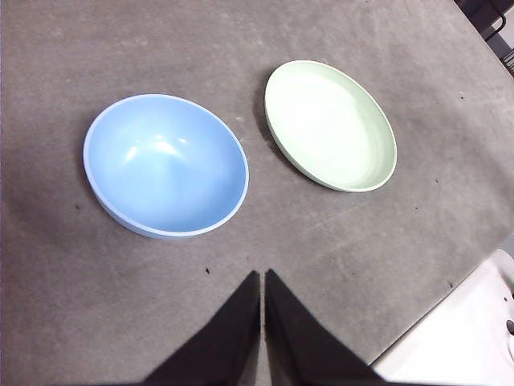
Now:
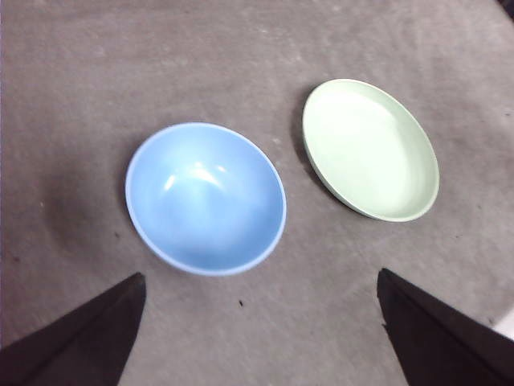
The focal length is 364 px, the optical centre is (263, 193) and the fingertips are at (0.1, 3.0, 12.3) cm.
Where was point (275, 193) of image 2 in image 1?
[237, 162]
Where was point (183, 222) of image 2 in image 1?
[144, 190]
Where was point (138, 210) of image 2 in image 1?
[98, 178]
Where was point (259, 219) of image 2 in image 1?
[221, 188]
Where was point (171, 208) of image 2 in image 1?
[132, 177]
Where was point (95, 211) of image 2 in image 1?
[54, 184]
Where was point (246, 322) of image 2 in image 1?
[213, 289]
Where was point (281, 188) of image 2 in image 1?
[244, 159]
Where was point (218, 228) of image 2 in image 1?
[181, 198]
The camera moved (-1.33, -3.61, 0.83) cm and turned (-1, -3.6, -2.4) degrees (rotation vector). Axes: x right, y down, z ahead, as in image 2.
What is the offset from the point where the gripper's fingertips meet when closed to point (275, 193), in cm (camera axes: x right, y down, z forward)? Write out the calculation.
Match in image 1: (237, 162)
Lens distortion: small
With the camera's turn undone = (237, 162) rotated by (1, 3.6, 2.4) degrees = (261, 155)
Shift in y = 155 - 193 = -38 px
Pixels from centre = 155 - 193 = -38 px
Depth = (focal length * move down - pixels from centre * move ahead) / shift = (364 * (-3.61) - (-38) * 0.83) / (-38) = (-1314.04 - (-31.54)) / (-38) = -1282.5 / (-38) = 33.8 cm
Right of the camera = (x - centre x) * depth / focal length = (275 - 263) * 33.8 / 364 = 1.1 cm
Down from the camera = (y - centre y) * depth / focal length = (193 - 193) * 33.8 / 364 = 0.0 cm
From the fingertips = (right, down, depth) - fingertips = (1.1, 0.0, 33.8) - (0.1, 3.0, 12.3) = (1.0, -3.0, 21.5) cm
Would closing now pinch that exact spot? no
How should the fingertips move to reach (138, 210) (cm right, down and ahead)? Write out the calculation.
Match in image 1: (98, 178)
Lens distortion: small
With the camera's turn undone = (98, 178) rotated by (1, 3.6, 2.4) degrees = (126, 166)
Shift in y = 166 - 210 = -44 px
Pixels from centre = 166 - 193 = -27 px
Depth = (focal length * move down - pixels from centre * move ahead) / shift = (364 * (-3.61) - (-27) * 0.83) / (-44) = (-1314.04 - (-22.41)) / (-44) = -1291.63 / (-44) = 29.4 cm
Right of the camera = (x - centre x) * depth / focal length = (138 - 263) * 29.4 / 364 = -10.1 cm
Down from the camera = (y - centre y) * depth / focal length = (210 - 193) * 29.4 / 364 = 1.4 cm
From the fingertips = (right, down, depth) - fingertips = (-10.1, 1.4, 29.4) - (0.1, 3.0, 12.3) = (-10.2, -1.6, 17.1) cm
Would closing now pinch that exact spot? no
